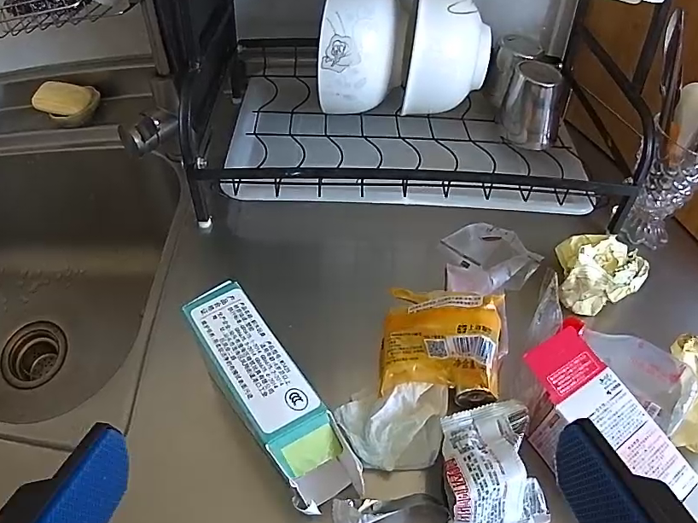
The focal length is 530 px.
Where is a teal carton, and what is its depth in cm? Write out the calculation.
Pixel: (256, 386)
Edge pixels: (242, 418), (305, 378)
Size in the image = √((305 - 242)² + (418 - 378)²) = 75 px
True size ≈ 4.3 cm
Depth = focal length · true size / size in the image = 530 · 4.3 / 75 = 30.4 cm
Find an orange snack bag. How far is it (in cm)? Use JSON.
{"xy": [441, 348], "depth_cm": 35.3}
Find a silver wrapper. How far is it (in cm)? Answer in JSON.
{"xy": [486, 480], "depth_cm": 29.1}
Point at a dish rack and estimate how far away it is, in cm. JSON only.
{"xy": [402, 181], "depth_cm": 47.0}
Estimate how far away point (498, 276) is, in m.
0.427
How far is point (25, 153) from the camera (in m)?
0.600
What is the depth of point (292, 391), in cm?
29.5
